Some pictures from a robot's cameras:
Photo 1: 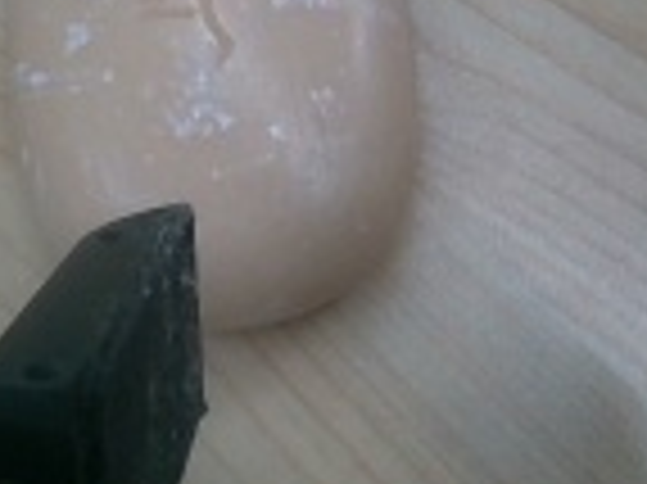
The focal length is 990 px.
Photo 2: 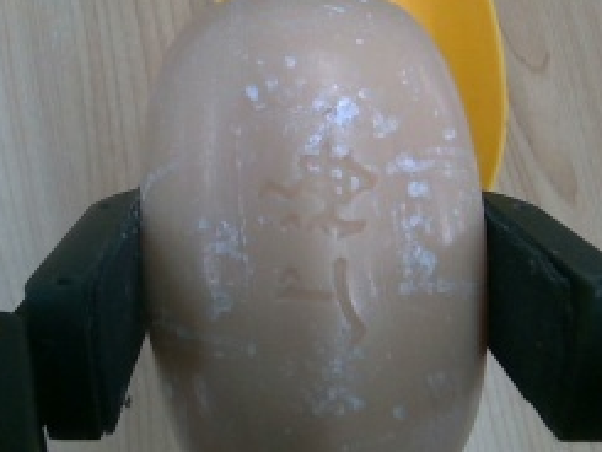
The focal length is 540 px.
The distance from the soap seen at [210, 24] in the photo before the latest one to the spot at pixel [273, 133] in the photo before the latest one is 2 cm.
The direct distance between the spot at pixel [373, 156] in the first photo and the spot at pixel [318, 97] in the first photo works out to 1 cm.
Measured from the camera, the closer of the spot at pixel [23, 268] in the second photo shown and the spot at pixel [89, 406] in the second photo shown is the spot at pixel [89, 406] in the second photo shown.
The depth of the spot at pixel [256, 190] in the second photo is 7 cm.
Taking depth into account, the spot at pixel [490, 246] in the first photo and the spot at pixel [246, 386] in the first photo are 4 cm apart.
